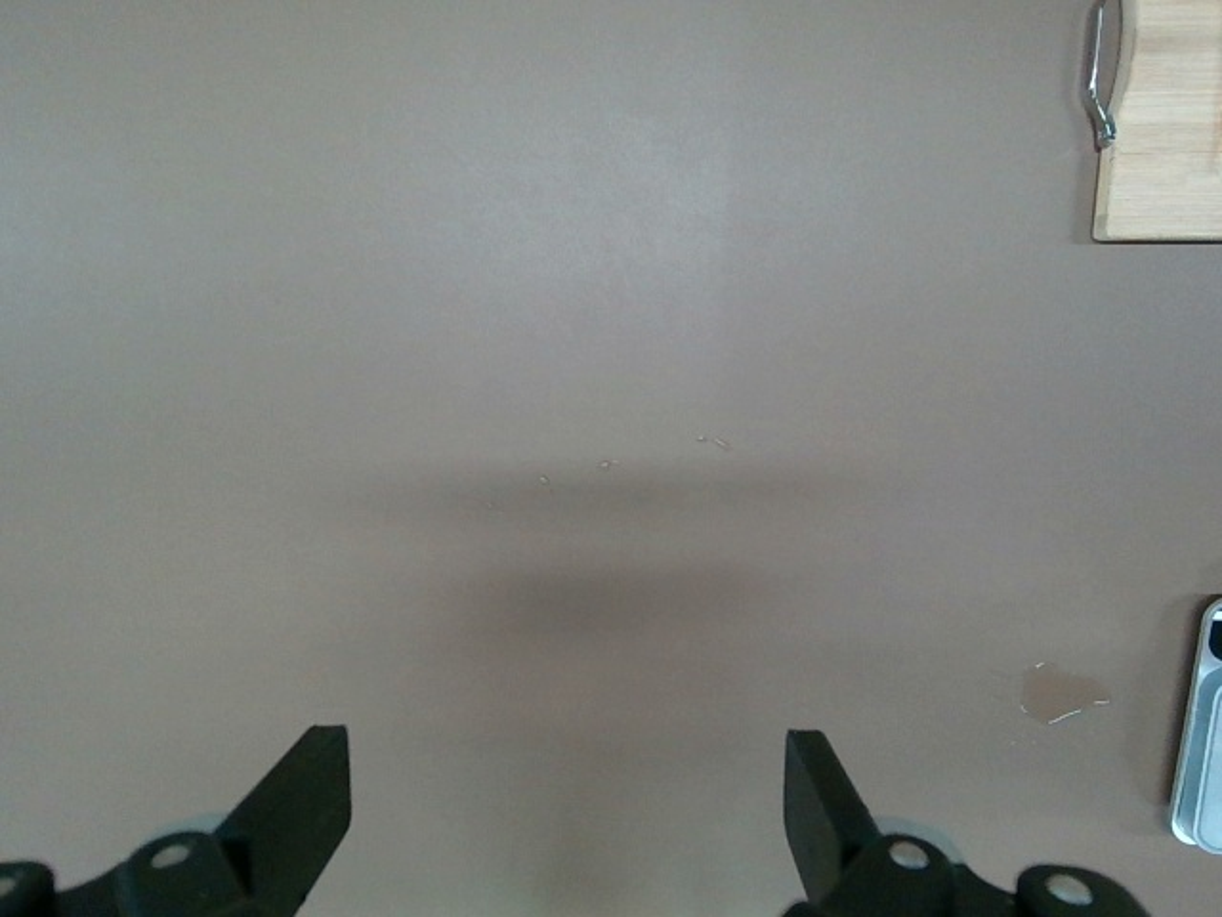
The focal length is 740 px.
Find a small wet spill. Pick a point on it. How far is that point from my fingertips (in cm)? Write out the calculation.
Where the fingertips would meet: pixel (570, 746), depth ≈ 16.4 cm
Small wet spill: pixel (1058, 696), depth ≈ 57.1 cm
Forward = object depth - fingertip depth = 57.1 - 16.4 = 40.7 cm
Right of the fingertips ≈ 35.4 cm
Down from the fingertips ≈ 11.6 cm
Distance = √(forward² + right² + down²) = √(40.7² + 35.4² + 11.6²) = 55.2 cm
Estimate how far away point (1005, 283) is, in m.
0.512
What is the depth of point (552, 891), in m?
0.612
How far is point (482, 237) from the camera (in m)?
0.512
